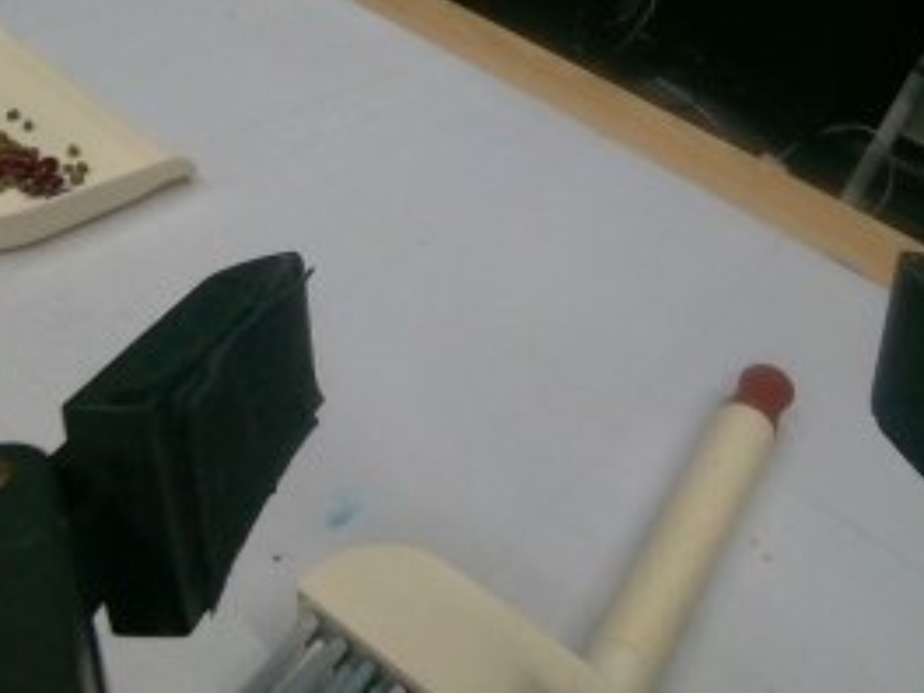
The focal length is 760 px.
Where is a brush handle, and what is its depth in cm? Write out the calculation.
Position in the image: (645, 617)
Edge pixels: (666, 512), (722, 542)
Span in the image = sqrt((722 - 666)^2 + (542 - 512)^2) = 64 px
Real span ≈ 1.9 cm
Depth = focal length * real span / span in the image = 760 * 1.9 / 64 = 22.6 cm
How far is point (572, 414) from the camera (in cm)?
28.5
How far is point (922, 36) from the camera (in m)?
1.495
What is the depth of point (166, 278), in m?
0.296
